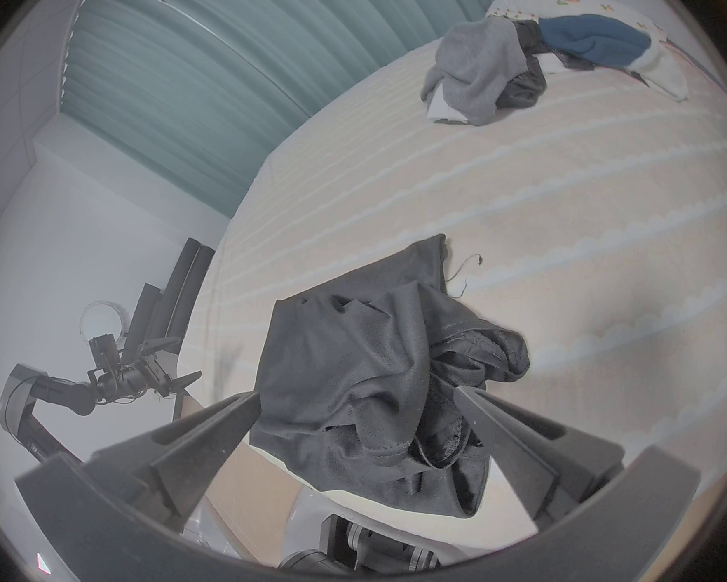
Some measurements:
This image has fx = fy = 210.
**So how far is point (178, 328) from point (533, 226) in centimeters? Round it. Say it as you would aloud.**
Two hundred fifty centimetres

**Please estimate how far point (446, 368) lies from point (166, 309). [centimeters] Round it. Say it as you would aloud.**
Two hundred forty-four centimetres

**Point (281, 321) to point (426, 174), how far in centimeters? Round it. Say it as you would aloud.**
Thirty centimetres

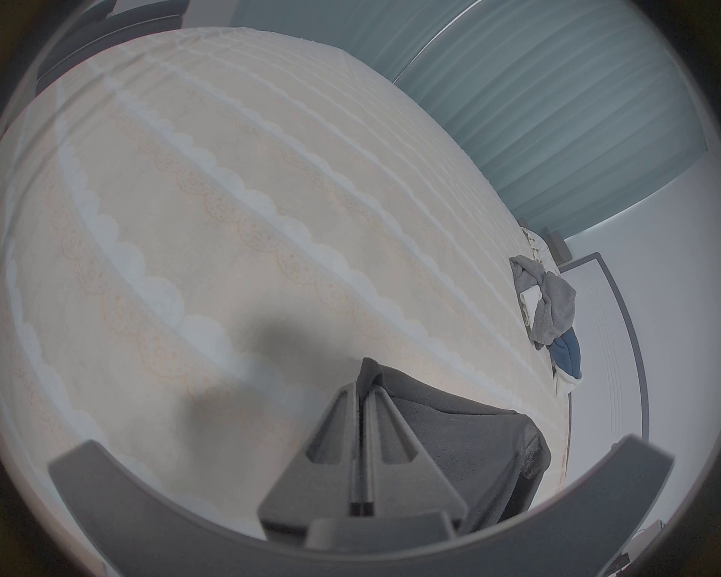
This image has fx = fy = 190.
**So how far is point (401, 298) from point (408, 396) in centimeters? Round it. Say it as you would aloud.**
Seven centimetres

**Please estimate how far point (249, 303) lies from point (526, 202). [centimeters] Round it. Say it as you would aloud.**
One hundred seventy-four centimetres

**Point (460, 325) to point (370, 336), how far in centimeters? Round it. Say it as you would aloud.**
Twelve centimetres

